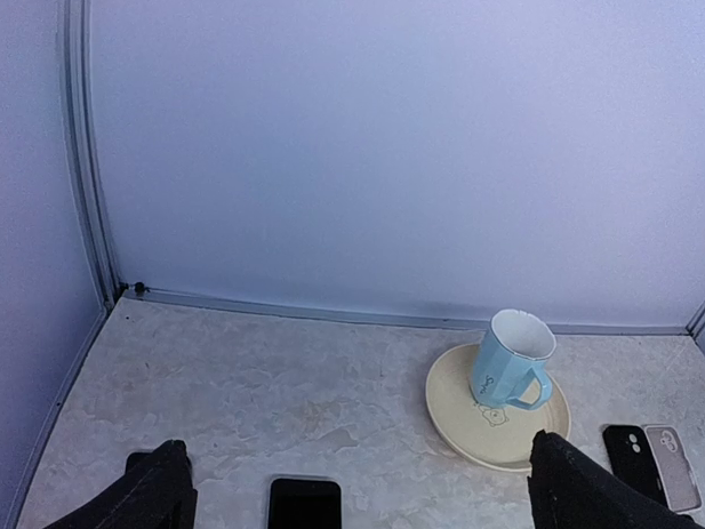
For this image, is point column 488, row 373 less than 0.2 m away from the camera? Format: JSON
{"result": false}
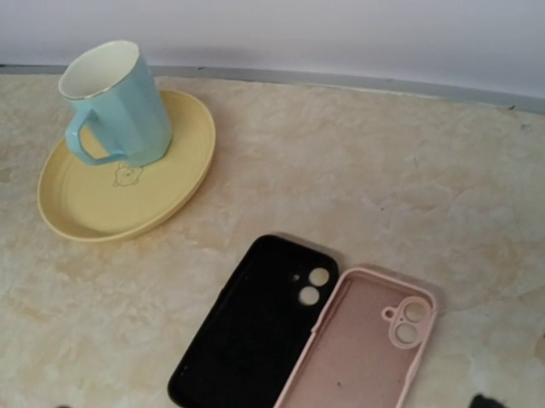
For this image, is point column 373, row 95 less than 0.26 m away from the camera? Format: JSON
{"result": false}
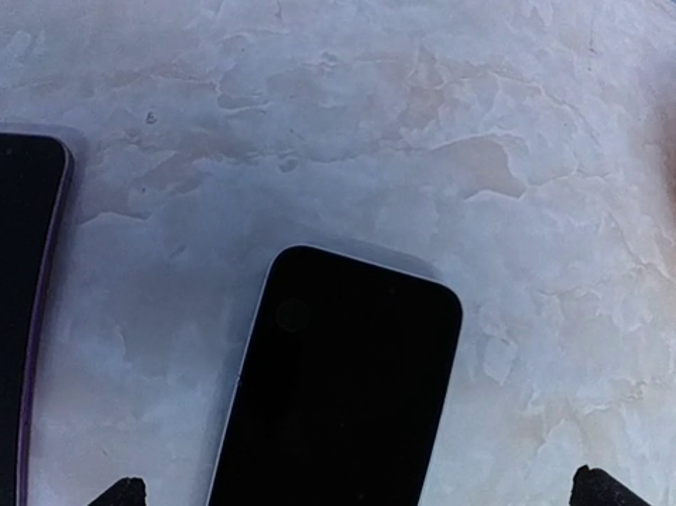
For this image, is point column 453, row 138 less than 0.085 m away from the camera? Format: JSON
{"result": false}
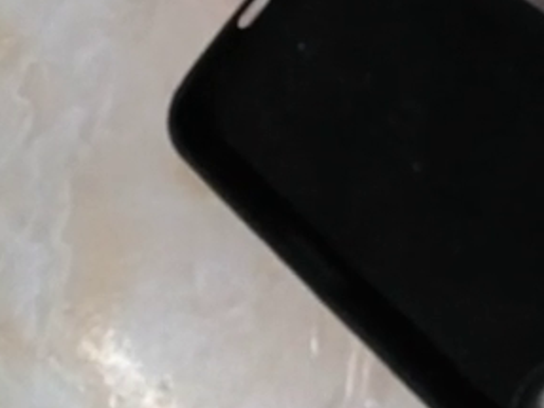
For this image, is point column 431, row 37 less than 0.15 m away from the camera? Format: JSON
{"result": false}
